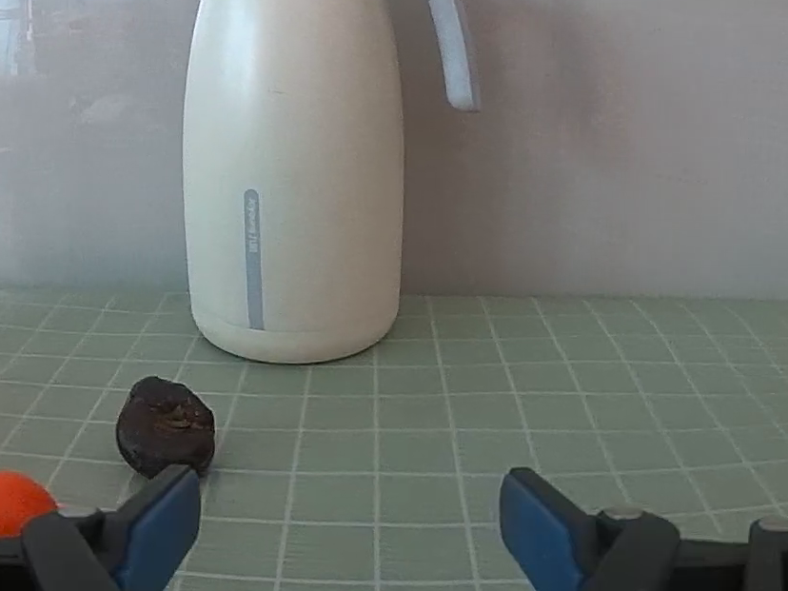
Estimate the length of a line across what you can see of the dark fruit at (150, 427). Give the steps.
Physical size: about 4.5 cm
Edge pixels: (115, 427), (215, 427)
Size in the image = 215 - 115 = 100 px
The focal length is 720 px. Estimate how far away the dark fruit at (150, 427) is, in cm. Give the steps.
Distance from the camera = focal length * physical size / size in the image = 720 * 4.5 / 100 = 32.4 cm
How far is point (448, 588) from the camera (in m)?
0.249
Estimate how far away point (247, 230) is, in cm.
37.4
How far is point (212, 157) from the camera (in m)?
0.376
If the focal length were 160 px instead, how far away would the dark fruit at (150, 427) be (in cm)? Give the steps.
Distance from the camera = focal length * physical size / size in the image = 160 * 4.5 / 100 = 7.2 cm
